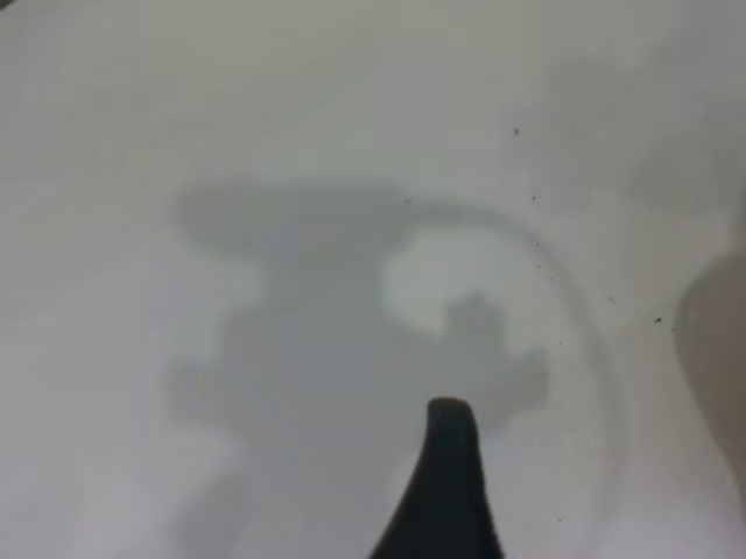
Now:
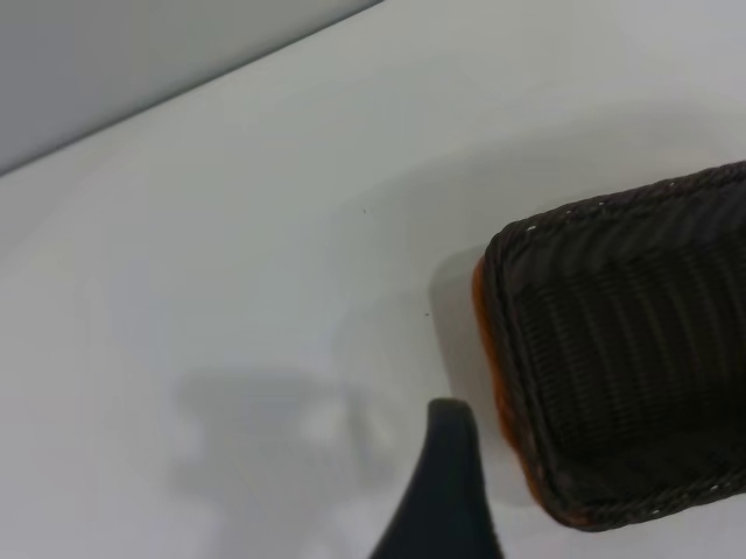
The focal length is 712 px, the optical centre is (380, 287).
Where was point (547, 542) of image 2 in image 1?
out of view
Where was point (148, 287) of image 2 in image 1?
[137, 327]
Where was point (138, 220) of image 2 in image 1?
[92, 203]
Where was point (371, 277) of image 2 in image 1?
[540, 250]
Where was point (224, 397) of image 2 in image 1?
[309, 505]
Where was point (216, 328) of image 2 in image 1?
[274, 385]
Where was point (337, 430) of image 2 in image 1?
[515, 533]
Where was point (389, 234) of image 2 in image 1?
[565, 161]
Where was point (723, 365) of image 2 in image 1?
out of view
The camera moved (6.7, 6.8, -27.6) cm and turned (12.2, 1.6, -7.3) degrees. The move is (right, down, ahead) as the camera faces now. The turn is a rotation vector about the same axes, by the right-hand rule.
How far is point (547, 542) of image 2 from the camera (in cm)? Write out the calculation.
In image 1: out of view, so can't triangulate
Estimated depth ≈ 56.9 cm
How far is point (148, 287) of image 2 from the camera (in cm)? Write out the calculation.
In image 1: (137, 327)
Lens distortion: small
With the camera's turn undone = (137, 327) rotated by (-12.2, -1.6, 7.3) degrees = (93, 450)
Parallax in y = 450 − 287 = 163 px
Pixels from centre = 450 − 287 = 163 px
Depth = (focal length × move down − pixels from centre × move ahead) / parallax = (712 × 6.8 − 163 × (-27.6)) / 163 = (4841.6 − (-4498.8)) / 163 = 9340.4 / 163 = 57.3 cm
